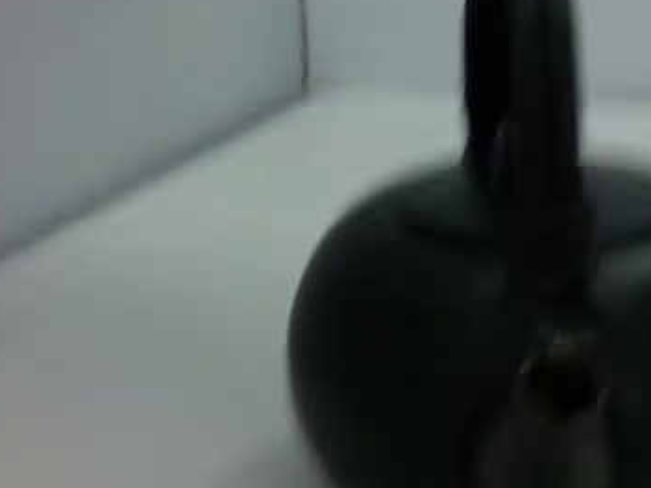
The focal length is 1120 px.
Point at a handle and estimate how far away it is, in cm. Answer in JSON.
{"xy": [520, 30], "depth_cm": 24.6}
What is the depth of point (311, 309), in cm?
29.4
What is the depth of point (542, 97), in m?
0.243
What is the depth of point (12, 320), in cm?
46.0
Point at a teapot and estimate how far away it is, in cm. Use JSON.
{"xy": [550, 357], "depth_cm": 20.6}
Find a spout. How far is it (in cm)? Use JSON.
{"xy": [544, 459], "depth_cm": 21.8}
